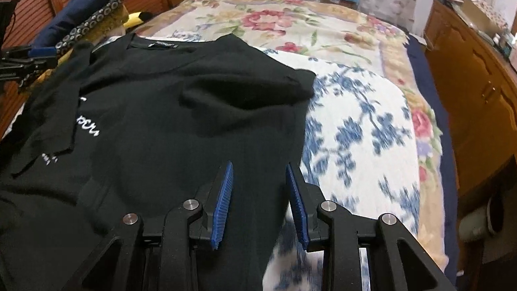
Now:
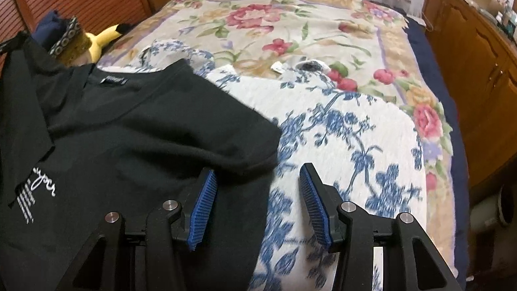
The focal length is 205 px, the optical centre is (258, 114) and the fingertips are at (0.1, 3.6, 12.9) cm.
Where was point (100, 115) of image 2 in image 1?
[154, 67]
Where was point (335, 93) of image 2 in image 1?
[346, 67]
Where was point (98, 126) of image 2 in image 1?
[150, 76]
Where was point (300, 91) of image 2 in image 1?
[322, 63]
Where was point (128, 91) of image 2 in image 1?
[181, 52]
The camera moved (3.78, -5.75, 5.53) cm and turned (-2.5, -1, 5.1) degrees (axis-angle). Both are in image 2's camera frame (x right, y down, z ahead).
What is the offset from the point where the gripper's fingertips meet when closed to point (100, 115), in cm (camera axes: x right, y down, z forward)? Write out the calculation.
Same point in image 1: (154, 67)
Lens distortion: too large to triangulate
Estimated depth ≈ 17.2 cm
Right of the camera ≈ -16.9 cm
Down from the camera ≈ 0.1 cm
From the fingertips = (right, down, depth) − fingertips = (-16.9, 0.1, 17.2) − (0.1, 3.6, 12.9) = (-17.0, -3.5, 4.3) cm
Between the fingers? no
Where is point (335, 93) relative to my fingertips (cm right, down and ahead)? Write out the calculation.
Same point in image 1: (346, 67)
Lens distortion: too large to triangulate
Estimated depth ≈ 16.7 cm
Right of the camera ≈ 6.6 cm
Down from the camera ≈ -1.8 cm
From the fingertips = (right, down, depth) − fingertips = (6.6, -1.8, 16.7) − (0.1, 3.6, 12.9) = (6.5, -5.4, 3.8) cm
Between the fingers? no
